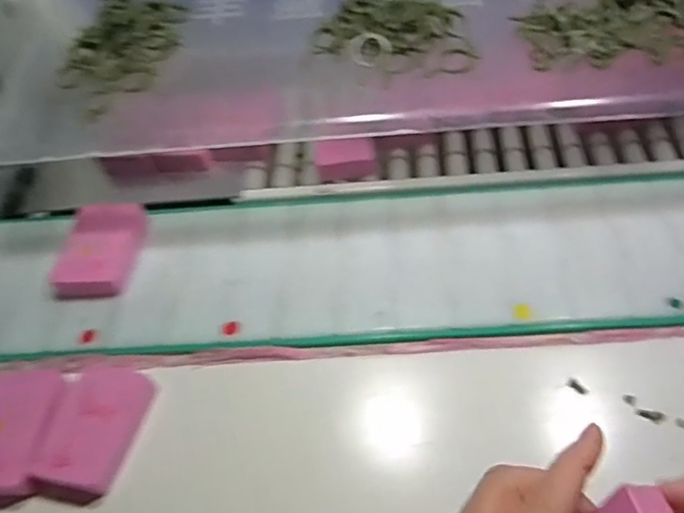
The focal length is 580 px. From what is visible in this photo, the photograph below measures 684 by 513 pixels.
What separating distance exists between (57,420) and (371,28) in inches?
12.01

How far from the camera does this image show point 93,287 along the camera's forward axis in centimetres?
41.5

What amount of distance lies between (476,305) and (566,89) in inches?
6.13

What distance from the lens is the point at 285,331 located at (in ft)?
1.264

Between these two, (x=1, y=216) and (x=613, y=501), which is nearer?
(x=613, y=501)

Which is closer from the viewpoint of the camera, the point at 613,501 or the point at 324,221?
the point at 613,501

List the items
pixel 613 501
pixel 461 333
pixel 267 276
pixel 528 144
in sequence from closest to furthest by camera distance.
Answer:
1. pixel 613 501
2. pixel 461 333
3. pixel 267 276
4. pixel 528 144

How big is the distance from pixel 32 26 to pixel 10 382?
1.005ft

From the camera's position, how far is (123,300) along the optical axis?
0.416 metres

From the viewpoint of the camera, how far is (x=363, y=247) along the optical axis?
41.3 centimetres

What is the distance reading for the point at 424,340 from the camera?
1.218 feet

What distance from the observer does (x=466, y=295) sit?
37.7 cm

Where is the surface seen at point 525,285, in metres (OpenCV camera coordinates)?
(0.122, 0.019, 0.372)

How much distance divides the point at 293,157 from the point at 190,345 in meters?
0.180

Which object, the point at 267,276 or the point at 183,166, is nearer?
the point at 267,276

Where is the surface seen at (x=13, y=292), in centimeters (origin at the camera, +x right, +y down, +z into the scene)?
(-22.4, 2.6, 43.8)

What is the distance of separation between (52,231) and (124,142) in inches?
5.41

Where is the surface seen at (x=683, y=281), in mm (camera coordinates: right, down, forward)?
(222, 16, 352)

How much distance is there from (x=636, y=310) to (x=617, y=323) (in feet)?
0.048

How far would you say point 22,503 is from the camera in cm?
35.4

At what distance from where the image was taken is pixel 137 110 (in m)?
0.393

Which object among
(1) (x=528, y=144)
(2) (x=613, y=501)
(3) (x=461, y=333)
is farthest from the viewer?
(1) (x=528, y=144)

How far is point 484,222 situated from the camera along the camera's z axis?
403 millimetres
